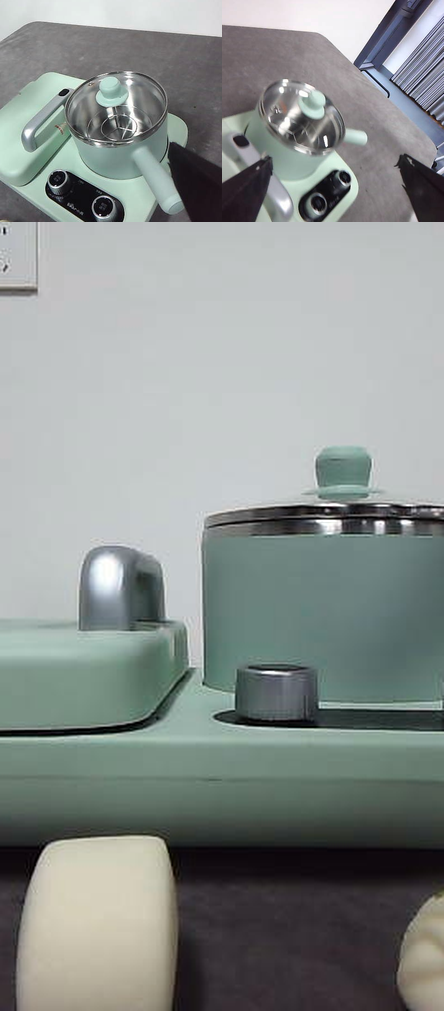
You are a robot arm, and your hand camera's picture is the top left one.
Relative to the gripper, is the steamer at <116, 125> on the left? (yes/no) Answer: No
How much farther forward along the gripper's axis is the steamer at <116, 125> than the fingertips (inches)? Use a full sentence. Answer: Along the tool axis, the steamer at <116, 125> sits beyond the tool tip by 10.3 inches.
